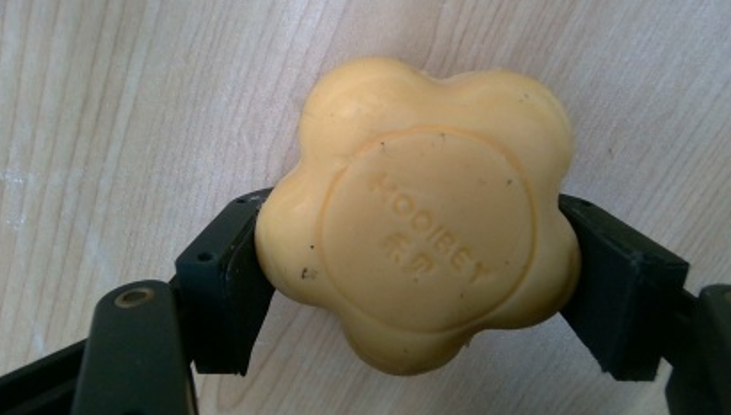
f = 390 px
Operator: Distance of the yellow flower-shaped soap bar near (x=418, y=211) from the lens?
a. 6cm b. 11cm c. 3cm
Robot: a
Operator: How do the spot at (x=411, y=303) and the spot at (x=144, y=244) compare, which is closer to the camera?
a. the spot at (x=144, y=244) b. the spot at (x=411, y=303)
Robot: b
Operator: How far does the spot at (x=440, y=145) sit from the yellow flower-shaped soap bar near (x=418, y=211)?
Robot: 1cm
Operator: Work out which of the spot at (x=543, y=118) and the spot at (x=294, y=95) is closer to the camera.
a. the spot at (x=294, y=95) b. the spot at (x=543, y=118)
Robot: b
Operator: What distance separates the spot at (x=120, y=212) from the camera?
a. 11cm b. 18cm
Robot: a
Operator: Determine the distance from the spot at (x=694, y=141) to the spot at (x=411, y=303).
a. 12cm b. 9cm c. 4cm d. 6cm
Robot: b
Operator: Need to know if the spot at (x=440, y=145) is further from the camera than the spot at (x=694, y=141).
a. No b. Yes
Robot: a
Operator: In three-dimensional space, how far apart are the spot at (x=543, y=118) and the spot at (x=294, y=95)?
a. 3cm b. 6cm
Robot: b
